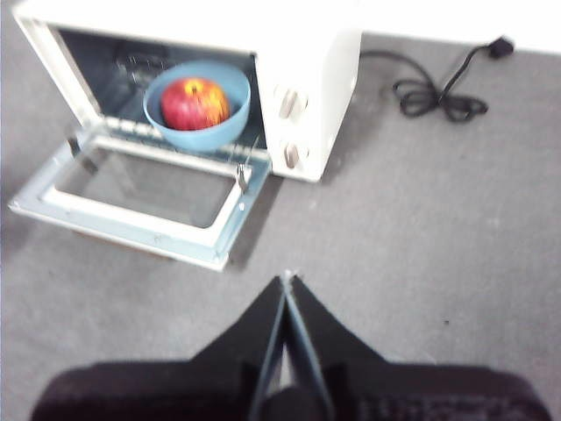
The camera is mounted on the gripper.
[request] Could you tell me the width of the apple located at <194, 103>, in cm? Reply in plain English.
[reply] Looks like 7.4 cm.
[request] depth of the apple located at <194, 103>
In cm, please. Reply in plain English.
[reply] Close to 42.2 cm.
